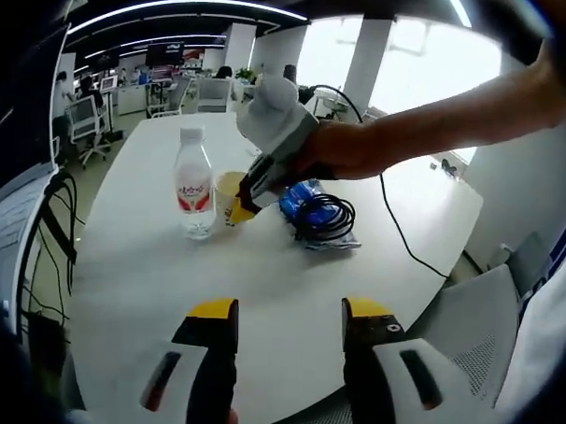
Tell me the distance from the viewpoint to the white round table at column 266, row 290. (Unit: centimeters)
25.3 cm.
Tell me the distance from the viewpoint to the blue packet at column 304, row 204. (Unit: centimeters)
37.6 cm.
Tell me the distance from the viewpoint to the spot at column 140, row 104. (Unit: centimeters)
348.6 cm.
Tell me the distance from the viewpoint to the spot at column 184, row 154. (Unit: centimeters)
21.0 cm.
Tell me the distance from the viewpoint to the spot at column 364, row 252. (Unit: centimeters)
34.3 cm.
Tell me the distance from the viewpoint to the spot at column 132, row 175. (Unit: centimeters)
39.4 cm.
